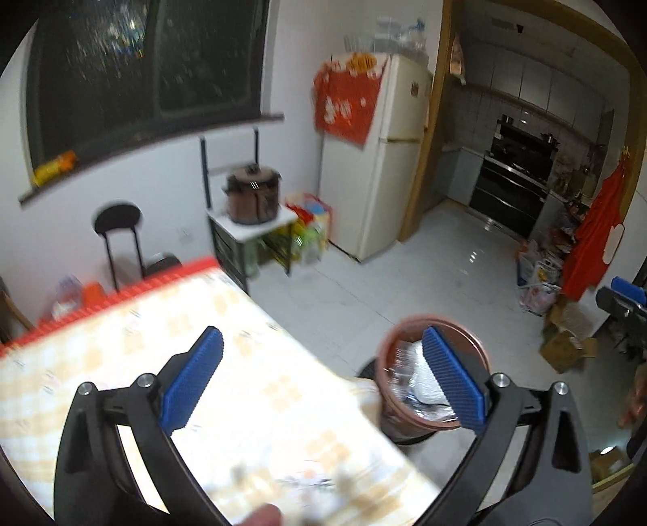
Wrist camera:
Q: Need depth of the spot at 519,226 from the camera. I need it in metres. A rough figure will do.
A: The depth is 2.3 m.
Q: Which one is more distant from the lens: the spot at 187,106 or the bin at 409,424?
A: The spot at 187,106 is the more distant one.
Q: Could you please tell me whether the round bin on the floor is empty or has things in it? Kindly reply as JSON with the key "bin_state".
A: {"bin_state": "has things in it"}
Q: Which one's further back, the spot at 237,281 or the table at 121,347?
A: The spot at 237,281 is farther.
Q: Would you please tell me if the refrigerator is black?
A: No, the refrigerator is white.
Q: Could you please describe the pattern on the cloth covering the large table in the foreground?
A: The cloth has a pale yellow and white checked pattern with a red border along its far edge.
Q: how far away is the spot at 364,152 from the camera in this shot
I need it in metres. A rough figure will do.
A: I'd say 1.3 m.
